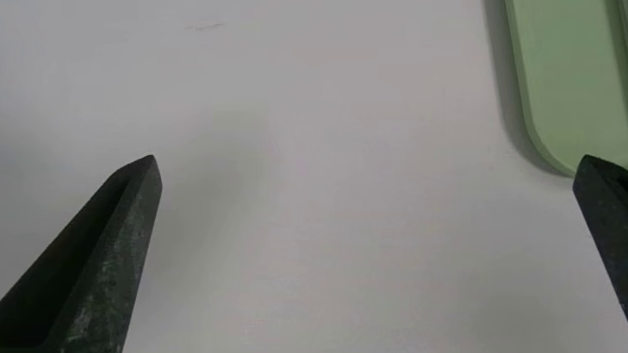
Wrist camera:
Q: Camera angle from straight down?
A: ~11 degrees
